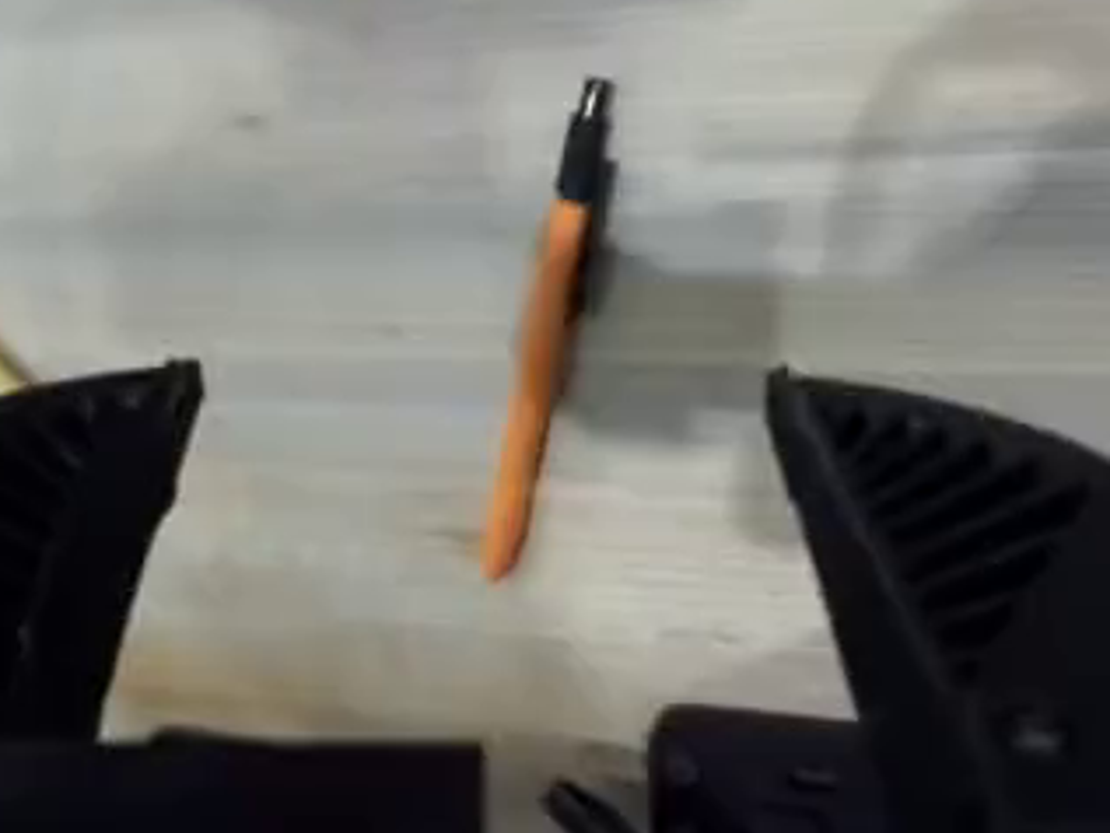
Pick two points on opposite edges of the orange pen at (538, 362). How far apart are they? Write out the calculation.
Real size: about 14.6 cm
Endpoints: (487, 579), (606, 82)
Apparent size = sqrt((606 - 487)^2 + (579 - 82)^2) = 511 px
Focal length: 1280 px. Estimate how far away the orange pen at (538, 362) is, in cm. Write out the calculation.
Depth = focal length * real size / apparent size = 1280 * 14.6 / 511 = 36.6 cm
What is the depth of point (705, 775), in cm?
35.1
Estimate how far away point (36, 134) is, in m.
0.41
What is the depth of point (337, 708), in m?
0.40
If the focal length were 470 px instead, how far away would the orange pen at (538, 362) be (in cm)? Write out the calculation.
Depth = focal length * real size / apparent size = 470 * 14.6 / 511 = 13.4 cm
